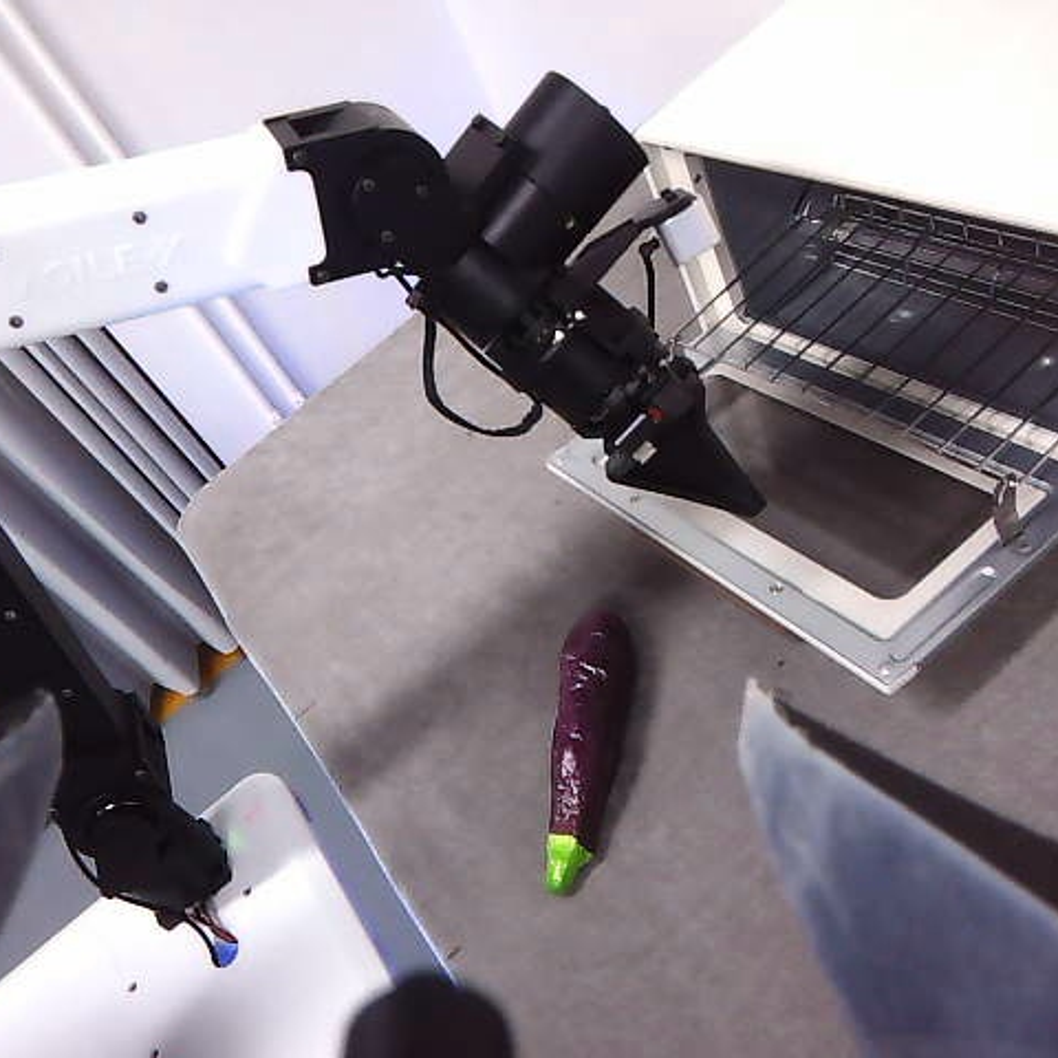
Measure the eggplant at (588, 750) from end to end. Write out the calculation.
True span ≈ 15.7 cm
Opposite edges: (575, 882), (602, 612)
Span in pixels = √((602 - 575)² + (882 - 612)²) = 271 px
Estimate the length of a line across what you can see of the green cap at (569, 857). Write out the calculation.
True span ≈ 3.0 cm
Opposite edges: (569, 836), (569, 891)
Span in pixels = 891 - 836 = 55 px
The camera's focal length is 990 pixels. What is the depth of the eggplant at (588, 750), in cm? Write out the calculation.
Distance = focal length × true span / span in pixels = 990 × 15.7 / 271 = 57.4 cm
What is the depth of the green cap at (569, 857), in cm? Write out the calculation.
Distance = focal length × true span / span in pixels = 990 × 3.0 / 55 = 54.0 cm
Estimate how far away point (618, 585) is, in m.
0.660
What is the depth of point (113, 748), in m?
0.561
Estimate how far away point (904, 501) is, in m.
0.600
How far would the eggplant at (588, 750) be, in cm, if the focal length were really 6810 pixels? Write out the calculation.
Distance = focal length × true span / span in pixels = 6810 × 15.7 / 271 = 394.5 cm
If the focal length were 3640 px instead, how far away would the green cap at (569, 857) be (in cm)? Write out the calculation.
Distance = focal length × true span / span in pixels = 3640 × 3.0 / 55 = 198.5 cm
